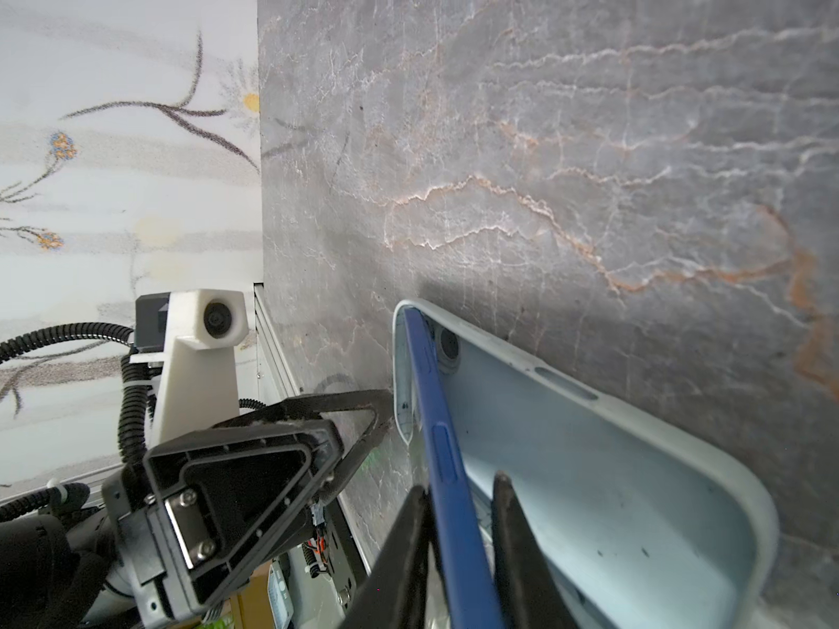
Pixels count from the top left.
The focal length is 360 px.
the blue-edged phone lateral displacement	Right by 3 mm
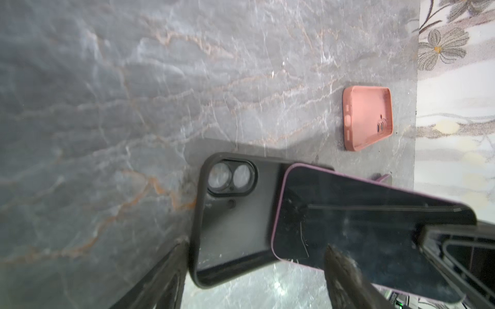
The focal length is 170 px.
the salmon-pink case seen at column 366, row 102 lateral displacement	Right by 163 mm
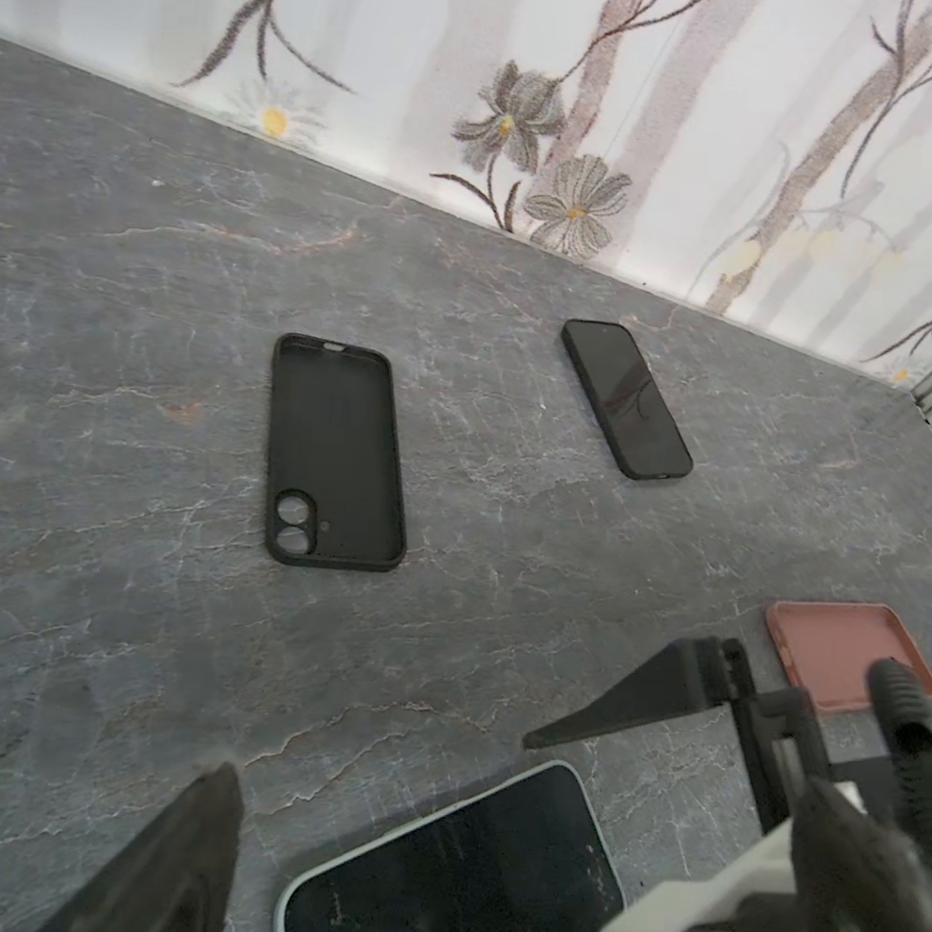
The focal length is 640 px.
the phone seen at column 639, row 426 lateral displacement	Right by 105 mm
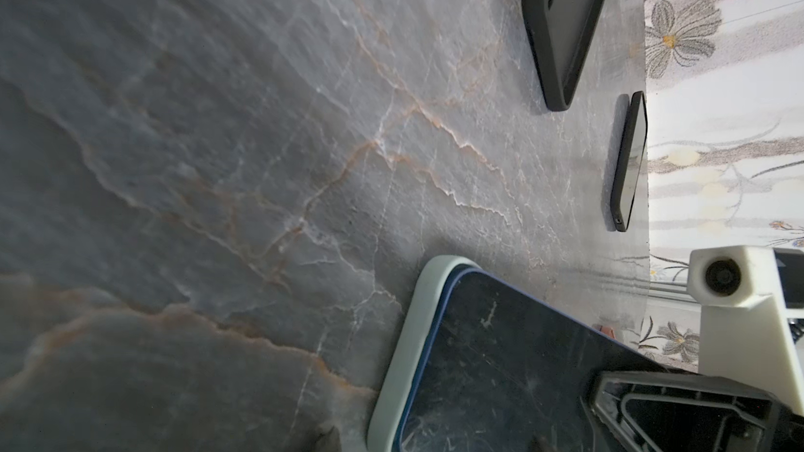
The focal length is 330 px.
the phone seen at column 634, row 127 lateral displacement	Right by 244 mm
